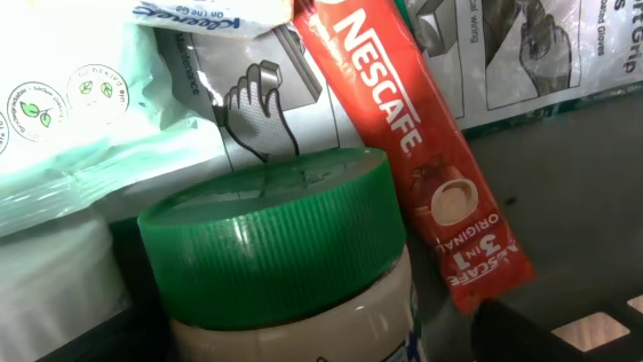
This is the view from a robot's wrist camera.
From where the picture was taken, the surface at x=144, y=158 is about 4.0 inches away.
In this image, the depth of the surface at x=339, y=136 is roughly 5.0 inches.
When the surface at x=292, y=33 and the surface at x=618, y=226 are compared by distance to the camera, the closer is the surface at x=292, y=33.
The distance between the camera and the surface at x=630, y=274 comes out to 6.3 inches.
